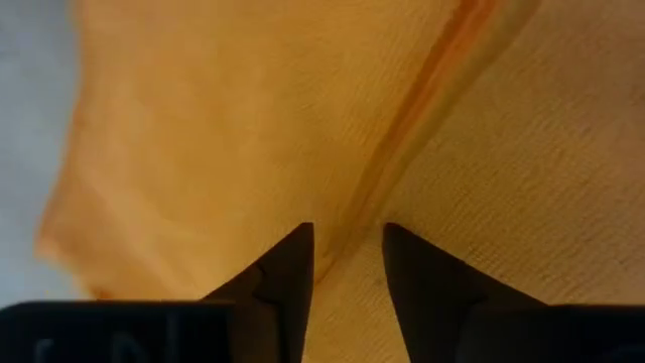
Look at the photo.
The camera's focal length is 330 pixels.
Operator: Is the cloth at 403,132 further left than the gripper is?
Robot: No.
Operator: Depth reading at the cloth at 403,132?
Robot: 4.3 in.
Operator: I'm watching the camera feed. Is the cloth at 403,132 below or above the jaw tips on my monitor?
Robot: Above.
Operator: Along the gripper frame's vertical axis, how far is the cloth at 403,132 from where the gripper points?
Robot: 1.3 in up.
